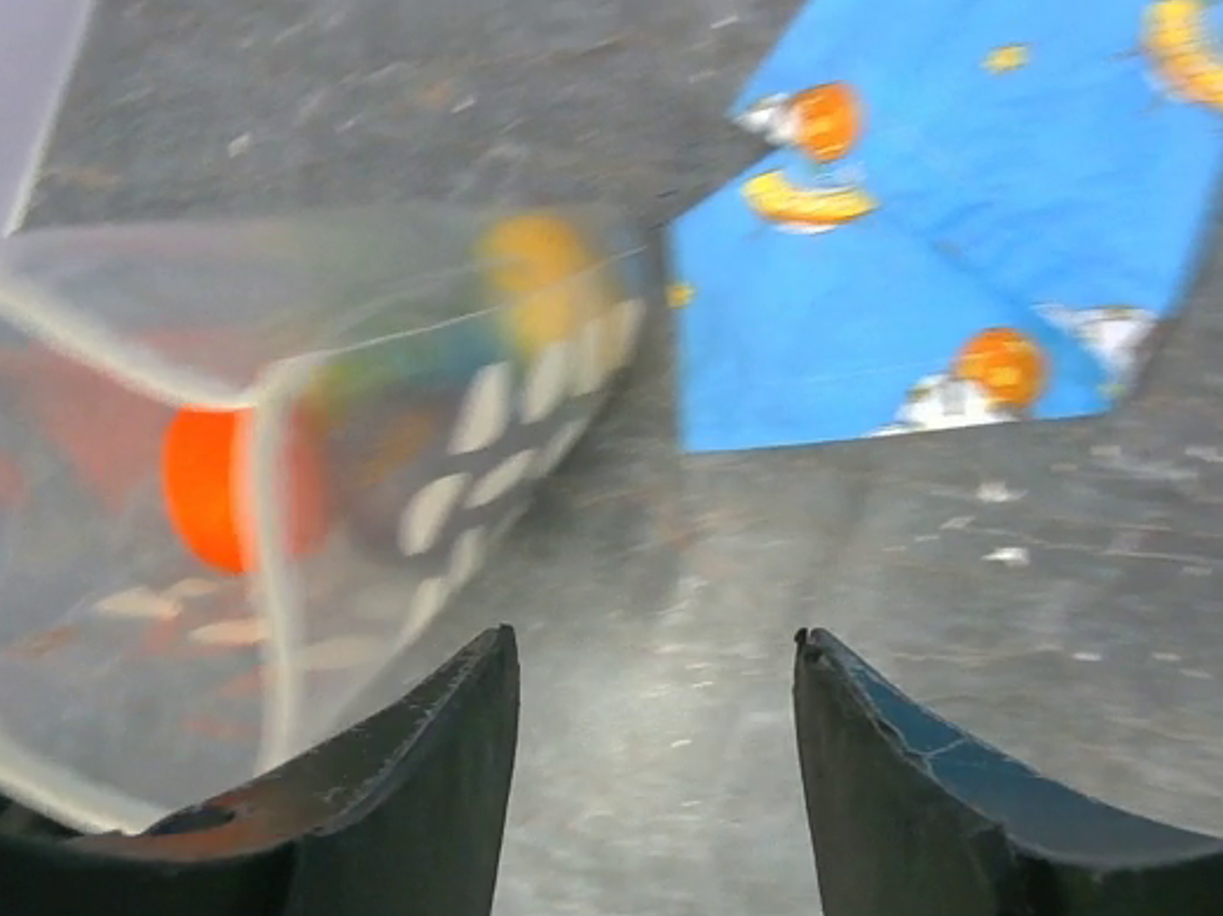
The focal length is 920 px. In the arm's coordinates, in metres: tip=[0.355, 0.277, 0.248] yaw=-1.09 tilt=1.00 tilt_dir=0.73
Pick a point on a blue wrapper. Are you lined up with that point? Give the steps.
Blue wrapper: at (945, 254)
Spot straight below the gripper: (869, 615)
Gap right in the image ≈ 0.033 m
Gap up in the image ≈ 0.141 m
Image right, in the arm's axes = (cos(yaw), sin(yaw)) = (cos(-1.09), sin(-1.09)) = (0.462, -0.887)
Image up, in the arm's axes = (-sin(yaw), cos(yaw)) = (0.887, 0.462)
Move = gap right · image right + gap up · image up = 0.033 · (0.462, -0.887) + 0.141 · (0.887, 0.462) = (0.140, 0.036) m
Target = tip + move = (0.355, 0.277) + (0.140, 0.036) = (0.495, 0.313) m
Distance to move = √(0.140² + 0.036²) = 0.145 m
Lined up (within 0.02 m)? 0.145 ≥ 0.02, so no
